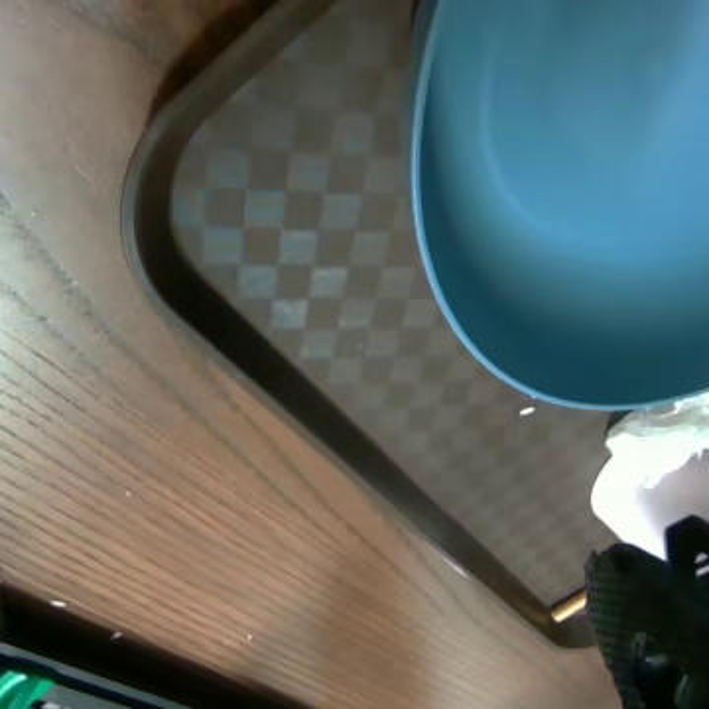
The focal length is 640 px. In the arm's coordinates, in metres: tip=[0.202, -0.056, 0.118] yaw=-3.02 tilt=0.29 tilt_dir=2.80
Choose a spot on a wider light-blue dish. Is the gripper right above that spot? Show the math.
Wider light-blue dish: at (662, 144)
Spot straight below the gripper: (179, 241)
Error right in the picture ~ 0.166 m
Error up in the picture ~ 0.022 m
Picture right, in the arm's axes = (cos(yaw), sin(yaw)) = (cos(-3.02), sin(-3.02)) = (-0.993, -0.121)
Picture up, in the arm's axes = (-sin(yaw), cos(yaw)) = (0.121, -0.993)
Move = error right * picture right + error up * picture up = 0.166 * (-0.993, -0.121) + 0.022 * (0.121, -0.993) = (-0.162, -0.042) m
Target = tip + move = (0.202, -0.056) + (-0.162, -0.042) = (0.040, -0.098) m
Length of the move = sqrt((-0.162)**2 + (-0.042)**2) = 0.167 m
Lined up (within 0.02 m)? 0.167 >= 0.02, so no
